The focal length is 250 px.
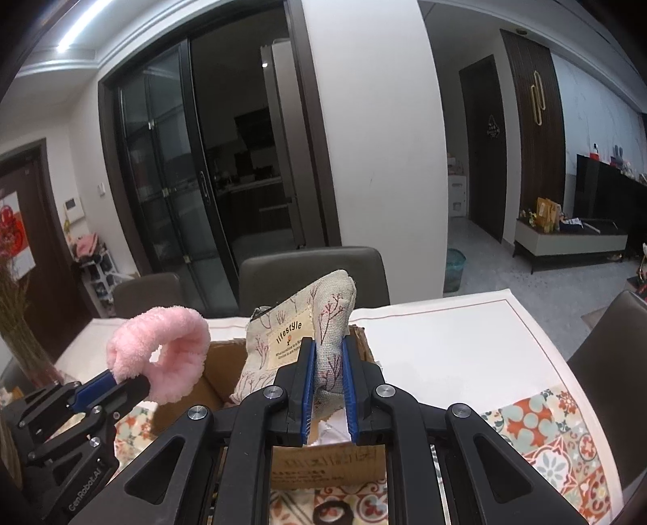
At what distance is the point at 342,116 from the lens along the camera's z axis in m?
0.992

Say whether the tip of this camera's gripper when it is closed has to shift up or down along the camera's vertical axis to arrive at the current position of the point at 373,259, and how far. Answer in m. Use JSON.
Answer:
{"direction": "up", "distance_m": 0.079}

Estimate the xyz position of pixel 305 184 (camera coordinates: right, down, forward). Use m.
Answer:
(-0.128, -0.545, 1.370)

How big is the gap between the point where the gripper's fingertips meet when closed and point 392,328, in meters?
0.377

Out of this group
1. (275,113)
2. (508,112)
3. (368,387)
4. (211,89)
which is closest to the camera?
(368,387)

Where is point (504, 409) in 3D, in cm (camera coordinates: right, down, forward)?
(26.6, 19.7, 26.6)

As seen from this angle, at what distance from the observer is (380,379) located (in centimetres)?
8.5

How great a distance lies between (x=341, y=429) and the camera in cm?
28.8

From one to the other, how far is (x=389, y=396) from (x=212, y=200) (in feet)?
5.055

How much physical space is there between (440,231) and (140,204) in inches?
79.10

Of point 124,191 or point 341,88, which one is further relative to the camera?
point 124,191

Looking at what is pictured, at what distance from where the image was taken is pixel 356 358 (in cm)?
9.7

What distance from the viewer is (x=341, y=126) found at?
3.342 feet

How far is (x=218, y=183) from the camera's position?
11.146 ft

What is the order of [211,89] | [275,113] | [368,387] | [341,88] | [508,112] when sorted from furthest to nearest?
[211,89]
[508,112]
[275,113]
[341,88]
[368,387]

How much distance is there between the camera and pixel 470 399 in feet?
0.993

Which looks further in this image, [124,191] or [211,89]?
[211,89]

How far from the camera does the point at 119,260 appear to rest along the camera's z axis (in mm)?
1504

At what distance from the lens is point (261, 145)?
306.2 centimetres

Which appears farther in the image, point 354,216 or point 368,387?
point 354,216

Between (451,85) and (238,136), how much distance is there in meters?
3.076

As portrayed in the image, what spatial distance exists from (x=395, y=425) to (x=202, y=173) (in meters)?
1.569

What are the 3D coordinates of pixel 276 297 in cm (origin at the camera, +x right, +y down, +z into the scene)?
(-12.5, 4.7, 60.5)

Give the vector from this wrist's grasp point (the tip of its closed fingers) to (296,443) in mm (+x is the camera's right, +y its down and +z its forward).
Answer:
(-11, 16, -63)

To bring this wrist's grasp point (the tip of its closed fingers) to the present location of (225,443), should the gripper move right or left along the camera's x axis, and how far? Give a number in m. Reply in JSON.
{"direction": "left", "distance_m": 0.034}

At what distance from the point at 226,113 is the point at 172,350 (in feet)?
12.104

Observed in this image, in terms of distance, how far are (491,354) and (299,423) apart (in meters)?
0.431
